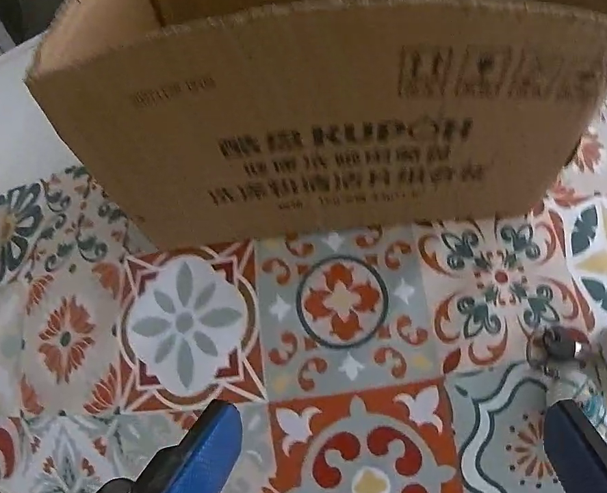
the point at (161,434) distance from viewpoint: 21 cm
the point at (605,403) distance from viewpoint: 18 cm
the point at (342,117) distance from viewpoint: 16 cm
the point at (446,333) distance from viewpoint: 21 cm
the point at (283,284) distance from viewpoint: 24 cm
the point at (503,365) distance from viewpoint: 20 cm
